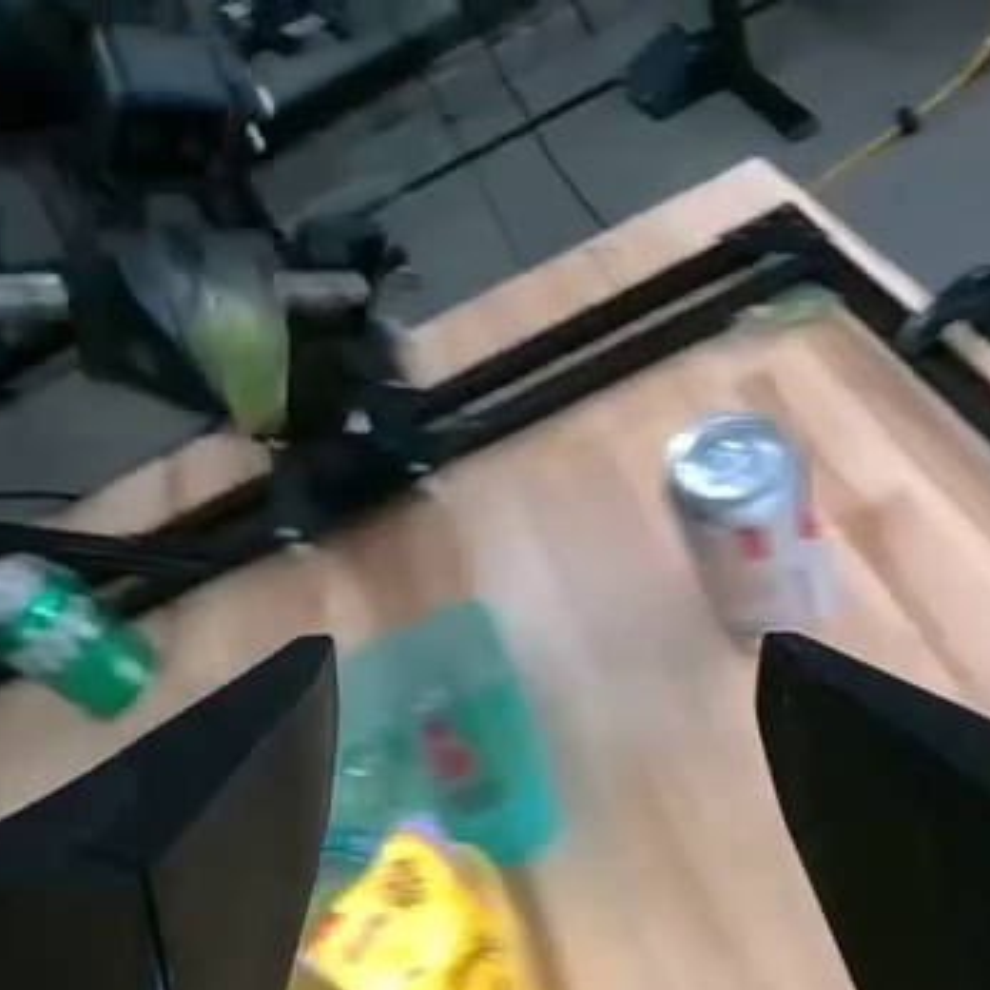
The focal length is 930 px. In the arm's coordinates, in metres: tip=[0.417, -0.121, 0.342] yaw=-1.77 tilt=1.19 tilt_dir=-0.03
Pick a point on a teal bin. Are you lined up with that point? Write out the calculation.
Teal bin: pixel (440, 751)
Going straight down, the gripper lands: below the image
Gap right in the image ≈ -0.171 m
Gap up in the image ≈ 0.219 m
Image right, in the arm's axes = (cos(yaw), sin(yaw)) = (cos(-1.77), sin(-1.77)) = (-0.198, -0.980)
Image up, in the arm's axes = (-sin(yaw), cos(yaw)) = (0.980, -0.198)
Move = gap right × image right + gap up × image up = -0.171 × (-0.198, -0.980) + 0.219 × (0.980, -0.198) = (0.248, 0.124) m
Goal = tip + move = (0.417, -0.121) + (0.248, 0.124) = (0.665, 0.003) m
Distance to move = √(0.248² + 0.124²) = 0.277 m
Lined up (within 0.02 m)? 0.277 ≥ 0.02, so no
